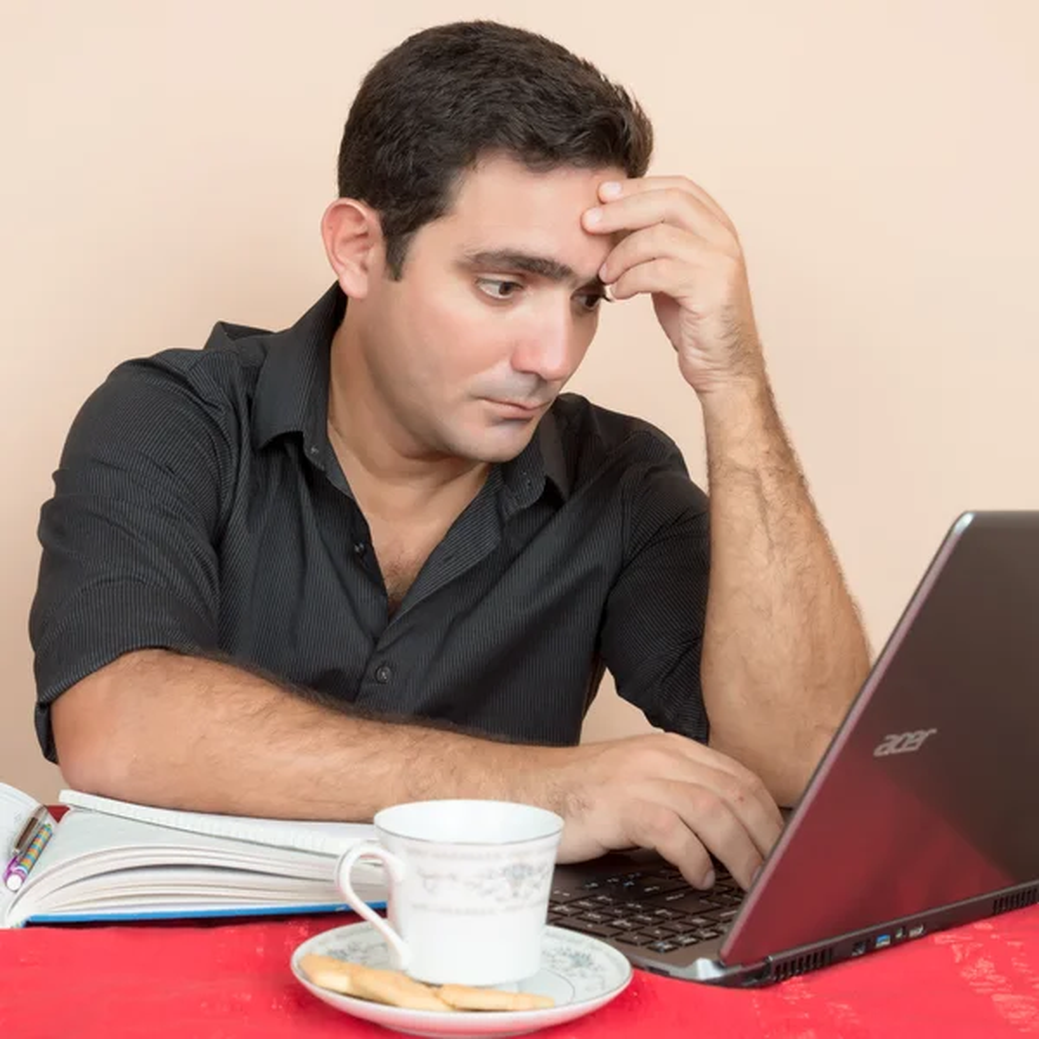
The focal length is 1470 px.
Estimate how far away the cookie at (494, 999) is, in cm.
73.3
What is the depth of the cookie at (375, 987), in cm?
74.6
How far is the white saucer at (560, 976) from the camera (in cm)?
78.5
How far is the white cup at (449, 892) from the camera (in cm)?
75.6
